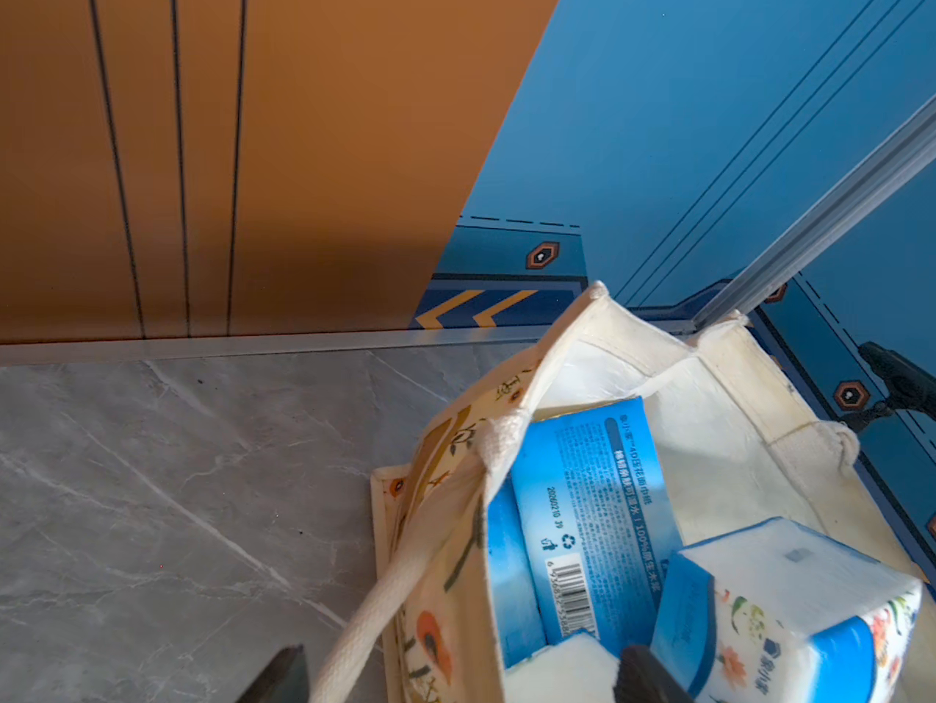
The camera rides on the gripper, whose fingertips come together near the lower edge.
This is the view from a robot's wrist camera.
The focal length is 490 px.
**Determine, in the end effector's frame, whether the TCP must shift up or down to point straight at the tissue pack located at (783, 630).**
It's down.

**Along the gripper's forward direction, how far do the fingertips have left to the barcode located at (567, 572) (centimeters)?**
14.9 centimeters from the fingertips.

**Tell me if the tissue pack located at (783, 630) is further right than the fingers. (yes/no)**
yes

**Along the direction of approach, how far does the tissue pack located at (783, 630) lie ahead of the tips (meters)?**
Looks like 0.074 meters.

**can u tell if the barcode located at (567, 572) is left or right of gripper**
For the barcode located at (567, 572), it's right.

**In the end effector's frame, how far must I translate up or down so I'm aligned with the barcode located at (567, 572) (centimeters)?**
Move 12.6 centimeters down.

